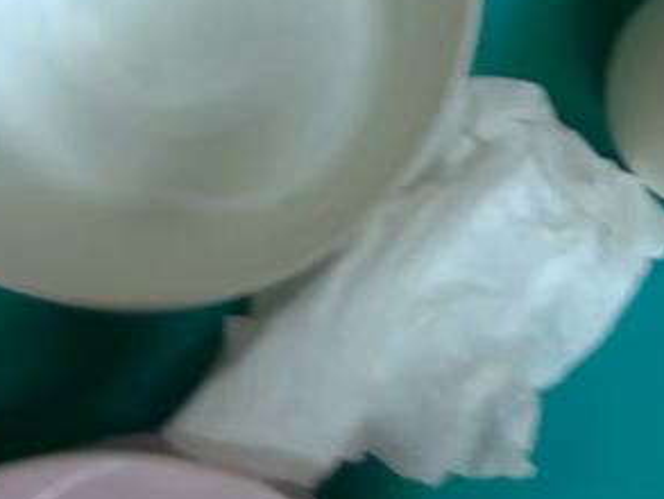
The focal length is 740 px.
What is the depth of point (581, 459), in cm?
19.9
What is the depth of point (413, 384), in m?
0.161
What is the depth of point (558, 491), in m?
0.199
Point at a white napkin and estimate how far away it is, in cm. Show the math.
Pixel: (397, 361)
Edges: (297, 482), (611, 164)
Size in pixels = sqrt((611 - 297)^2 + (482 - 164)^2) = 447 px
Actual size ≈ 9.8 cm
Depth = focal length * actual size / size in pixels = 740 * 9.8 / 447 = 16.2 cm
